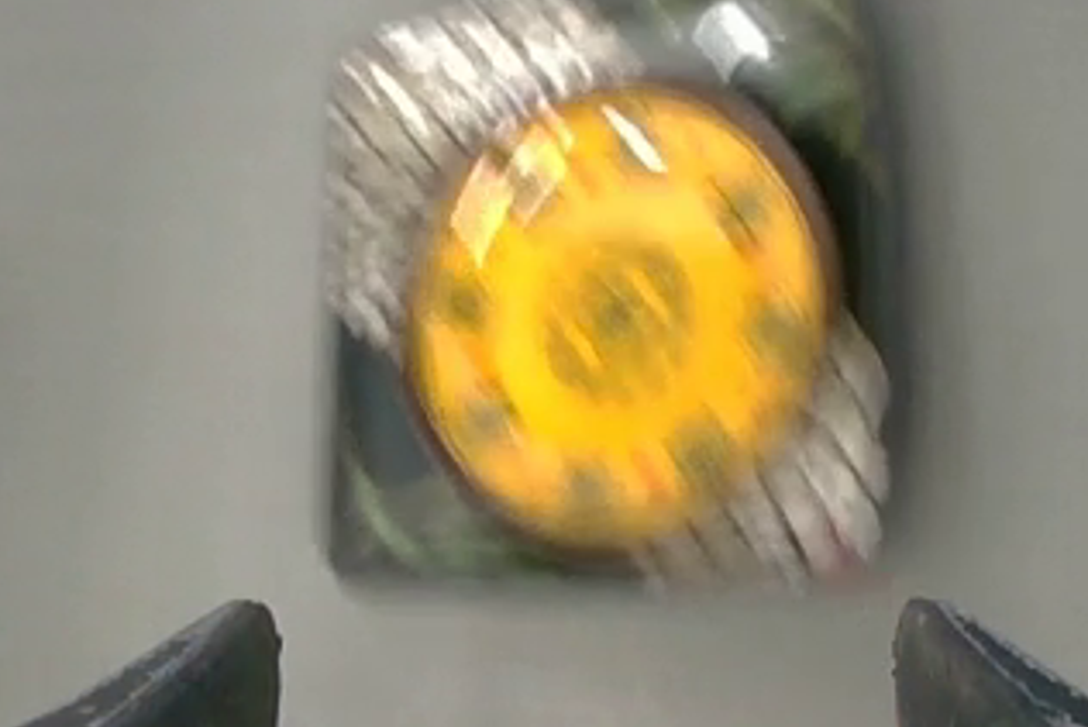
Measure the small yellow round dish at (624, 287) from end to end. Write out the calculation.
Physical size: about 14.8 cm
Edge pixels: (459, 472), (788, 143)
Apparent size = sqrt((788 - 459)^2 + (472 - 143)^2) = 465 px
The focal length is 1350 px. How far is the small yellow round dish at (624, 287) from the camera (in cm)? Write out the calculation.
Depth = focal length * physical size / apparent size = 1350 * 14.8 / 465 = 43.0 cm
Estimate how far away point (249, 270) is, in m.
0.520
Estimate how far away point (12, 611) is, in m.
0.554
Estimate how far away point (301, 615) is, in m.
0.488
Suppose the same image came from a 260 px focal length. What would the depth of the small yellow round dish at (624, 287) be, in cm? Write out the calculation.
Depth = focal length * physical size / apparent size = 260 * 14.8 / 465 = 8.3 cm
